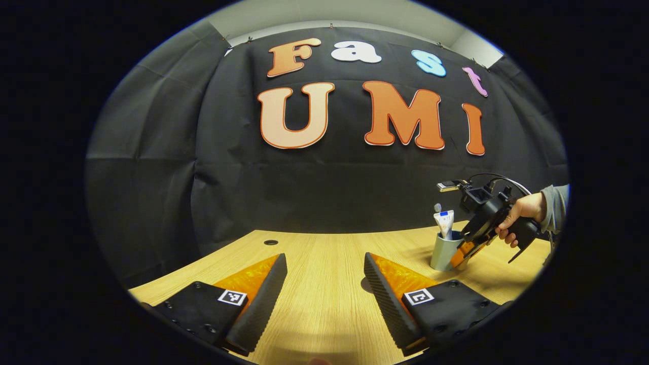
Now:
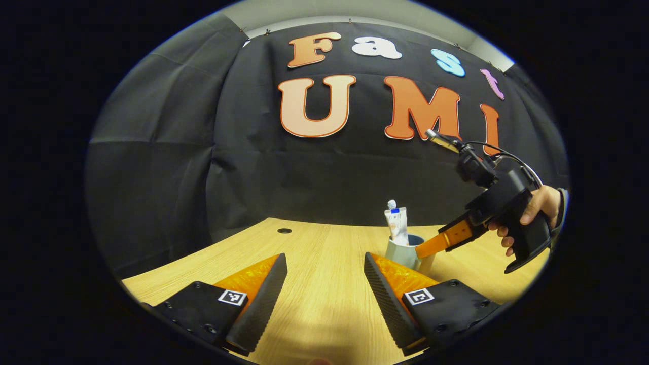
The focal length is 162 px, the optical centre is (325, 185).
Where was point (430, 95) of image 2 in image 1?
[409, 98]
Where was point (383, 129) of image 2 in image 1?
[362, 136]
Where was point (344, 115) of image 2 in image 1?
[323, 124]
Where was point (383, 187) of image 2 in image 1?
[366, 195]
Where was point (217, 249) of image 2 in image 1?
[206, 264]
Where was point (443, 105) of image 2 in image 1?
[424, 108]
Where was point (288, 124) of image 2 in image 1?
[268, 136]
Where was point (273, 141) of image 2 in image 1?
[254, 153]
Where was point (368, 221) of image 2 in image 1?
[354, 229]
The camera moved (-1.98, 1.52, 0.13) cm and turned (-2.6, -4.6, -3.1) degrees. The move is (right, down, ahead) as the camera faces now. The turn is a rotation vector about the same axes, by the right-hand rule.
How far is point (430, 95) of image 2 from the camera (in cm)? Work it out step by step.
Match in image 1: (409, 98)
Lens distortion: too large to triangulate
Depth by eye ~ 50.1 cm
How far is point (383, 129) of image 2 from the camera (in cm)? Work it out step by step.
Match in image 1: (362, 136)
Lens distortion: too large to triangulate
Depth by eye ~ 56.9 cm
